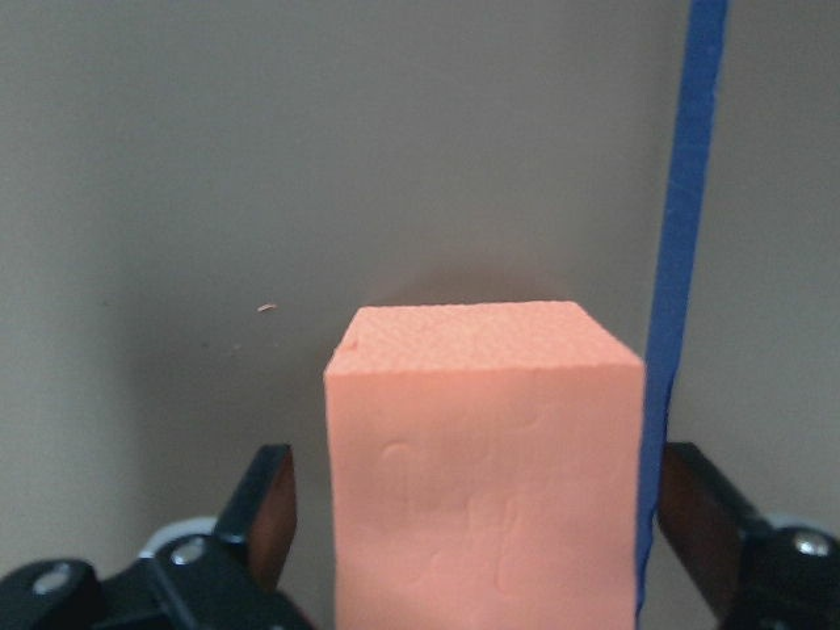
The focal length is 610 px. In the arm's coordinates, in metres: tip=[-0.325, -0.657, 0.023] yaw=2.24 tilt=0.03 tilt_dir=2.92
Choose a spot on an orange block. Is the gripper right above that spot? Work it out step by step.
Orange block: at (486, 420)
Spot straight below the gripper: (475, 461)
Gap right in the picture ≈ 0.000 m
Gap up in the picture ≈ 0.028 m
Picture right, in the arm's axes = (cos(yaw), sin(yaw)) = (cos(2.24), sin(2.24)) = (-0.620, 0.784)
Picture up, in the arm's axes = (-sin(yaw), cos(yaw)) = (-0.784, -0.620)
Move = gap right × picture right + gap up × picture up = 0.000 × (-0.620, 0.784) + 0.028 × (-0.784, -0.620) = (-0.022, -0.017) m
Target = tip + move = (-0.325, -0.657) + (-0.022, -0.017) = (-0.347, -0.674) m
Distance to move = √((-0.022)² + (-0.017)²) = 0.028 m
Lined up (within 0.02 m)? 0.028 ≥ 0.02, so no
